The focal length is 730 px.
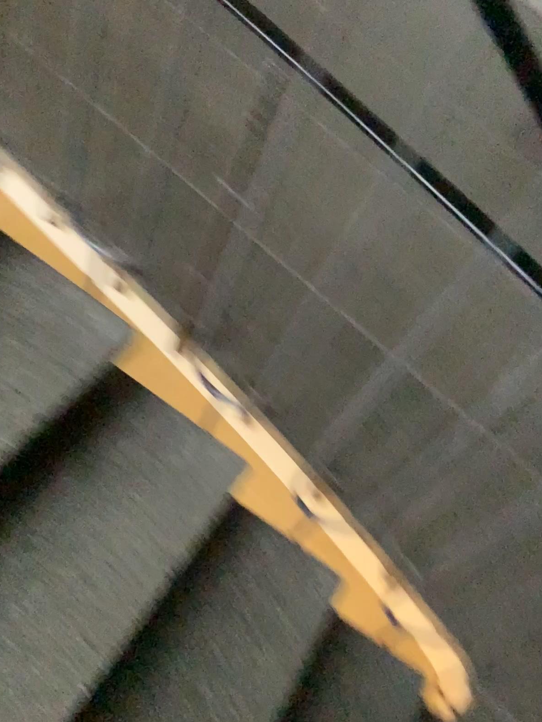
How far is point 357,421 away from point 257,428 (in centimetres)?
28

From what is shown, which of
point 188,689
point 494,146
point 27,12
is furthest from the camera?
point 494,146

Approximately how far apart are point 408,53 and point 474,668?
2824 mm

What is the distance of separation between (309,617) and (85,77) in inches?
82.9

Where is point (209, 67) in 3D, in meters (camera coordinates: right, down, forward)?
(-0.24, -1.15, 2.85)

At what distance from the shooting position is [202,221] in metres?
2.36

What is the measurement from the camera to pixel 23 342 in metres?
1.19

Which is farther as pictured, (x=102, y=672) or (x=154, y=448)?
(x=154, y=448)

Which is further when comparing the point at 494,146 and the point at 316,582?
the point at 494,146

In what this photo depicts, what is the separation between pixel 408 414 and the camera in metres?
2.13

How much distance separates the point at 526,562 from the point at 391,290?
3.17 ft

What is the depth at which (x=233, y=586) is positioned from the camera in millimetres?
1392

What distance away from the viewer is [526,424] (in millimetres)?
2291

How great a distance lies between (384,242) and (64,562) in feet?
5.81

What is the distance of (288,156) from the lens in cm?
269

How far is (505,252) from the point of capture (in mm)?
2761

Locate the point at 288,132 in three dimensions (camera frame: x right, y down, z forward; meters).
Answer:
(0.07, -0.87, 2.77)

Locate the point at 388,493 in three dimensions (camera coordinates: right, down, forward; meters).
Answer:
(0.31, 0.35, 1.92)

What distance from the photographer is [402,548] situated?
1.92 m

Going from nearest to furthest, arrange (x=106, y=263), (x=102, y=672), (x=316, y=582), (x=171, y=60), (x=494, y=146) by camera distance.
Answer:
(x=102, y=672) → (x=316, y=582) → (x=106, y=263) → (x=171, y=60) → (x=494, y=146)

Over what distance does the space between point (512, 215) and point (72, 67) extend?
5.84ft

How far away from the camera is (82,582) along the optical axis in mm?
1148

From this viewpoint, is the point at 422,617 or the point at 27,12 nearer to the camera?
the point at 422,617
